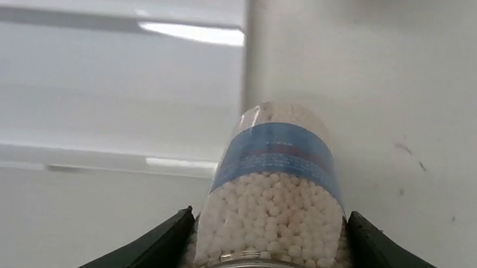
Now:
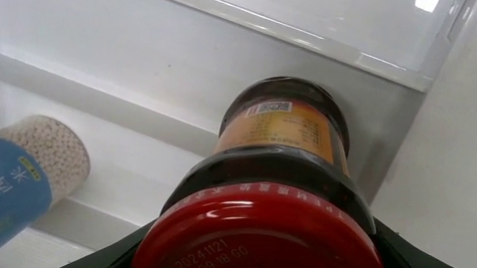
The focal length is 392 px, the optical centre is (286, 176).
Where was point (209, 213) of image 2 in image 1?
moved
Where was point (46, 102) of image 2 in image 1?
out of view
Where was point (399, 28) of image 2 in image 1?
out of view
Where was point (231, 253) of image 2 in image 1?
moved
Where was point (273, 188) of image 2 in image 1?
moved
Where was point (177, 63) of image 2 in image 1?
out of view
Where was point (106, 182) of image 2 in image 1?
[12, 108]
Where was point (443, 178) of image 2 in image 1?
out of view
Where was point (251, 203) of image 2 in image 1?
moved
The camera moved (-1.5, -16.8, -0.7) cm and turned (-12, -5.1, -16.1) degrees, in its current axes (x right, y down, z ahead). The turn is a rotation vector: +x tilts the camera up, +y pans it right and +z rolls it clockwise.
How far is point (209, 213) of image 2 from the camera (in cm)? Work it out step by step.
Match in image 1: it moved, so can't triangulate
Depth by eye ≈ 8.8 cm
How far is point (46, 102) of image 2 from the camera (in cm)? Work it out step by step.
Match in image 1: out of view, so can't triangulate
Depth by eye ≈ 26.7 cm
